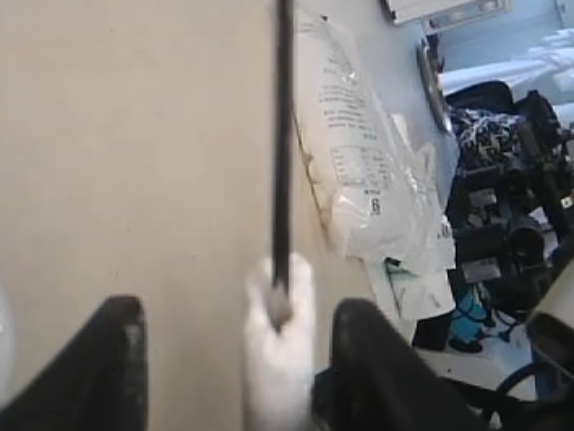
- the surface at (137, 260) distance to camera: 42.7 centimeters
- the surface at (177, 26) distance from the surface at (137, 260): 20.9 centimeters
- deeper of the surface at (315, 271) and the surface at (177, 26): the surface at (315, 271)
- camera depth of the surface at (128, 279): 41.5 centimeters
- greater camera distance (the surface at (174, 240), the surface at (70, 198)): the surface at (174, 240)
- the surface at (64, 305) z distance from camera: 35.8 centimeters
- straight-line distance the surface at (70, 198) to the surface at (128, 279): 5.7 centimeters
